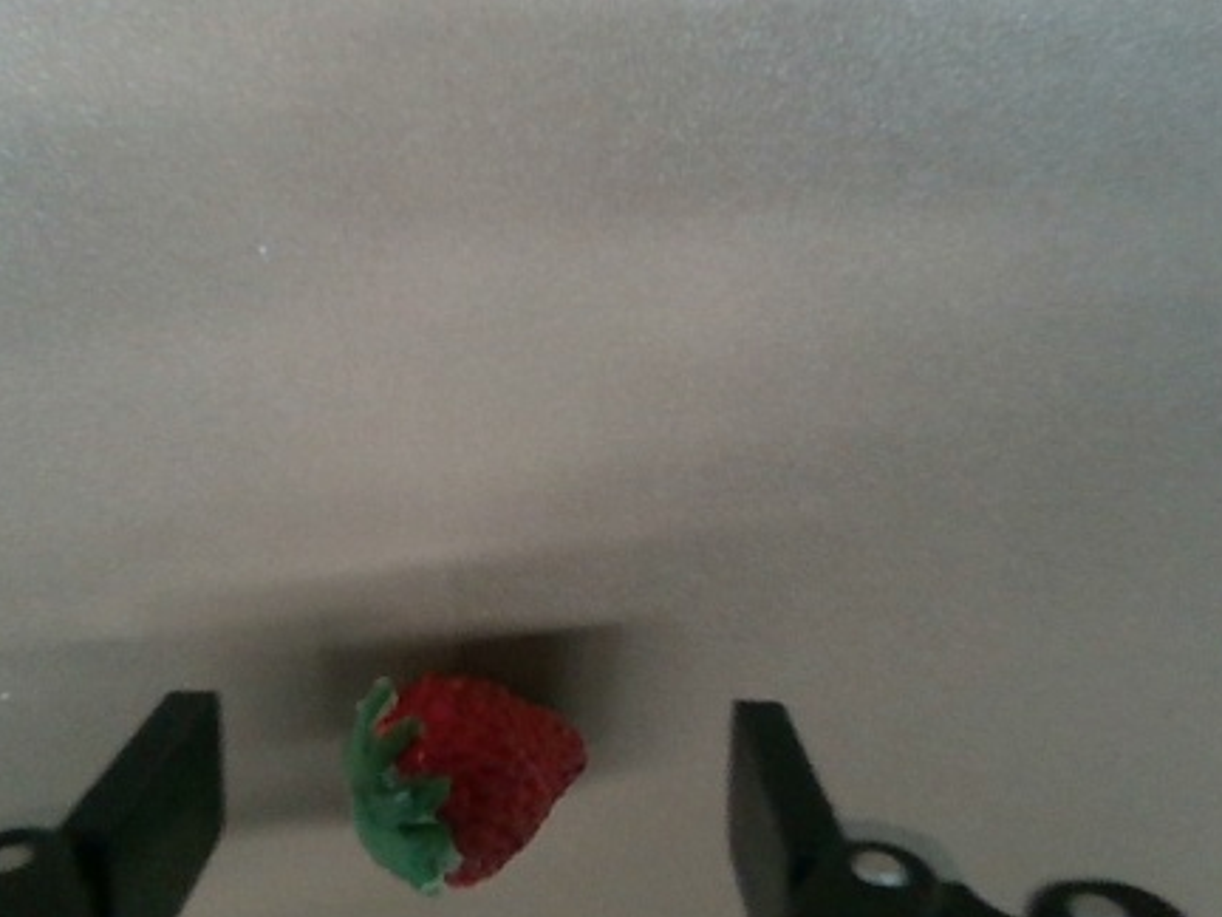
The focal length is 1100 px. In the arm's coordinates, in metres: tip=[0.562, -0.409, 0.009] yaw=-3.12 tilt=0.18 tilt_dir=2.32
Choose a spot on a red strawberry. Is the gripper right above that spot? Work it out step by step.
Red strawberry: at (462, 765)
Where the gripper would land: (474, 780)
Gap right in the image ≈ -0.002 m
Gap up in the image ≈ 0.008 m
Image right, in the arm's axes = (cos(yaw), sin(yaw)) = (cos(-3.12), sin(-3.12)) = (-1.000, -0.022)
Image up, in the arm's axes = (-sin(yaw), cos(yaw)) = (0.022, -1.000)
Move = gap right × image right + gap up × image up = -0.002 × (-1.000, -0.022) + 0.008 × (0.022, -1.000) = (0.002, -0.008) m
Target = tip + move = (0.562, -0.409) + (0.002, -0.008) = (0.564, -0.417) m
Distance to move = √(0.002² + (-0.008)²) = 0.008 m
Lined up (within 0.02 m)? 0.008 < 0.02, so yes
